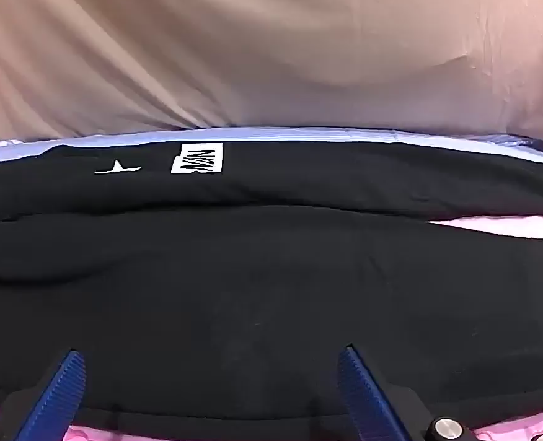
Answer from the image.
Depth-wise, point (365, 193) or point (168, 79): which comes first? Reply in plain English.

Point (365, 193) is nearer the lens.

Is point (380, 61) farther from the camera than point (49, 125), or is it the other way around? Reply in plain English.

Point (49, 125) is more distant.

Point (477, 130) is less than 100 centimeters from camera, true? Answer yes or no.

yes

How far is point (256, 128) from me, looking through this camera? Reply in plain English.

Looks like 54.0 centimeters.

